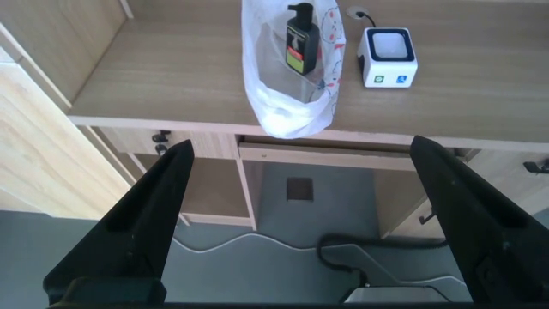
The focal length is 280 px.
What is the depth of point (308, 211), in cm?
116.8
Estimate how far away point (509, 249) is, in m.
0.073
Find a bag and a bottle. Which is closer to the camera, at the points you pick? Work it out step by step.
Bag: at (292, 99), depth ~ 42.6 cm
Bottle: at (302, 33), depth ~ 51.3 cm
Comparison: 42.6 < 51.3
Answer: bag
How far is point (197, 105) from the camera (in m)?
0.538
